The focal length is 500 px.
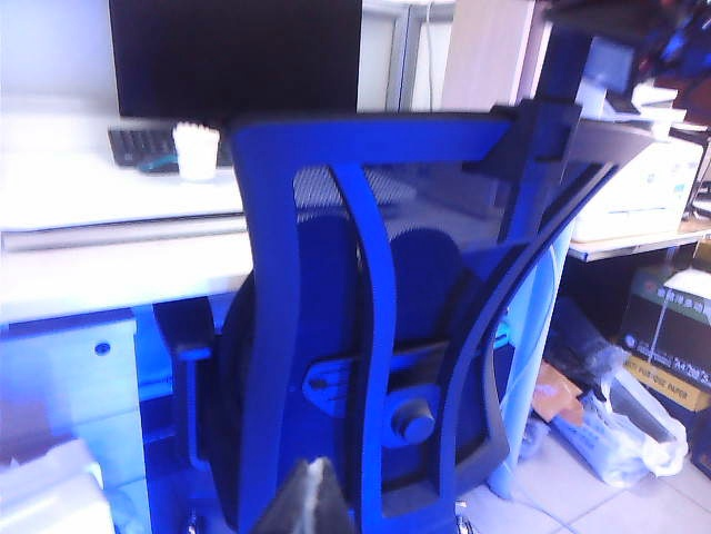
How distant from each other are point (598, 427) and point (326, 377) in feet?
3.50

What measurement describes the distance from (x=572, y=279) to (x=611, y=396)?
40.2cm

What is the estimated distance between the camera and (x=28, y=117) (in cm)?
101.3

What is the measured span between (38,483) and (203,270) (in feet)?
1.06

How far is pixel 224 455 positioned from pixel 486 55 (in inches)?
34.34

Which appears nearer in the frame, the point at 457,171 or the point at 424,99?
the point at 457,171

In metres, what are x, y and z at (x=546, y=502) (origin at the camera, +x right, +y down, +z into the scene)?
(0.455, 0.588, 1.275)

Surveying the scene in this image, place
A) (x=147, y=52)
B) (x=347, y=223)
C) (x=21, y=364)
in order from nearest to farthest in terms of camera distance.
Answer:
(x=347, y=223) < (x=21, y=364) < (x=147, y=52)

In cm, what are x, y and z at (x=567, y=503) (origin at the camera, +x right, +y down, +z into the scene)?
(50.8, 59.1, 127.6)

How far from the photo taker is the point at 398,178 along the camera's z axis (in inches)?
18.41

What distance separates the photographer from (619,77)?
0.42 metres

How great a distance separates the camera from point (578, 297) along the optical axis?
5.538 feet

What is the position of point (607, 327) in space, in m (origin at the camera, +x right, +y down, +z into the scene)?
(0.767, 0.187, 1.606)

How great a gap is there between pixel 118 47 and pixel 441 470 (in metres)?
0.97

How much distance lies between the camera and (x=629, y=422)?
54.84 inches

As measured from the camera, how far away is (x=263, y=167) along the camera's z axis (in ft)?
1.28

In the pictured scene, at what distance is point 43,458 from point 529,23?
103.2 cm

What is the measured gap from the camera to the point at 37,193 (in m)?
0.76

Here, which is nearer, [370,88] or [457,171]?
[457,171]

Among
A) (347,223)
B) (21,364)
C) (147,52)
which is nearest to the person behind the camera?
(347,223)

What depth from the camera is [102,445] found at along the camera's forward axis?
0.87 metres

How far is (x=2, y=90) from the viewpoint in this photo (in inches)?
40.97

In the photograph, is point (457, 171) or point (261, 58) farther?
point (261, 58)
